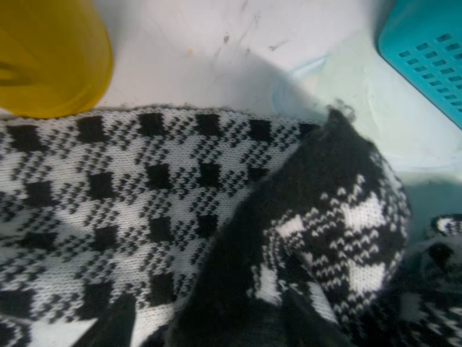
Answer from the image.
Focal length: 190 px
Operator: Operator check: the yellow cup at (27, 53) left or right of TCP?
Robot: left
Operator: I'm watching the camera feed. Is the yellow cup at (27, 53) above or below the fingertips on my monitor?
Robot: above
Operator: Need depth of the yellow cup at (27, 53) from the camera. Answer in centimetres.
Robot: ~8.1 cm
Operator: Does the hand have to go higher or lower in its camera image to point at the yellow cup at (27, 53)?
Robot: up
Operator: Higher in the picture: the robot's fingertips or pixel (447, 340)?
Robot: the robot's fingertips
